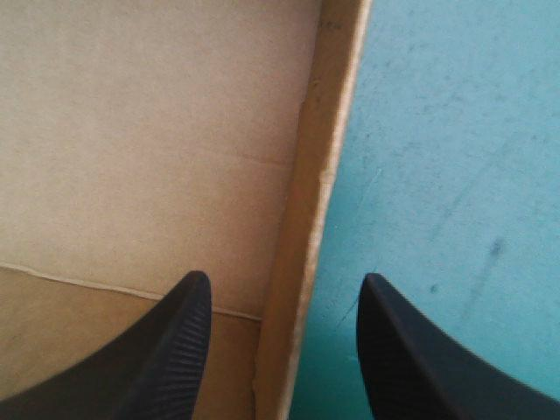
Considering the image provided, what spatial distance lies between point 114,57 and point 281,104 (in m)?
0.09

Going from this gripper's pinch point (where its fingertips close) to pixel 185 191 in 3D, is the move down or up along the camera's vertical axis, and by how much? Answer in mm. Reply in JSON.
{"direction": "up", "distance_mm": 31}

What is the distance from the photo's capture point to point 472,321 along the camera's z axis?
0.729ft

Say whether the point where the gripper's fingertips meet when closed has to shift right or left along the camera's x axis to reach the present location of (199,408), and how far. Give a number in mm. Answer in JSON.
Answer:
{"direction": "left", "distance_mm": 30}

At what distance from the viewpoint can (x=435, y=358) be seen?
0.08 meters

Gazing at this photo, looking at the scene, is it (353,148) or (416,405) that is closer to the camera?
(416,405)

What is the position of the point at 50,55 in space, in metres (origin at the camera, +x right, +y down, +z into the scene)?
(-0.112, -0.066, 0.214)

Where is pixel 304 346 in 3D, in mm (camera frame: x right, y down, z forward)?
(14, 83, 228)

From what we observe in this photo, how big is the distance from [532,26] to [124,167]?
0.21 metres

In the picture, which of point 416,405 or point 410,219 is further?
point 410,219

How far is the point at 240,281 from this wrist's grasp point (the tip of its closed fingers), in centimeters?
10.4

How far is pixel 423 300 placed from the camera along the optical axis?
222 mm

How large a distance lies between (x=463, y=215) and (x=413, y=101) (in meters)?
0.06

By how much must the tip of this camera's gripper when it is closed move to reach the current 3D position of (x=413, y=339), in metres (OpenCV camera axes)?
(0.025, -0.003, -0.038)

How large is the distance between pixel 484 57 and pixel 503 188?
6.4 centimetres

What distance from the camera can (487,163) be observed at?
213 millimetres

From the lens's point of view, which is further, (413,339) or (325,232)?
(325,232)

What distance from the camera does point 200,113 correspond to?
21.4 centimetres

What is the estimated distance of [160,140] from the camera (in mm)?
216

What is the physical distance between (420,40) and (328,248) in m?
0.11

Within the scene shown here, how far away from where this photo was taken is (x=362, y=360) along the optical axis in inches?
4.47

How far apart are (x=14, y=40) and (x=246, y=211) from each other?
0.14 meters

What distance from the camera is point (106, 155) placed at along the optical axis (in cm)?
21.9

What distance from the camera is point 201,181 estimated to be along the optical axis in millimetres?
218

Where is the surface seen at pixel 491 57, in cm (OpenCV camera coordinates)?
(10.1, -6.3, 20.7)
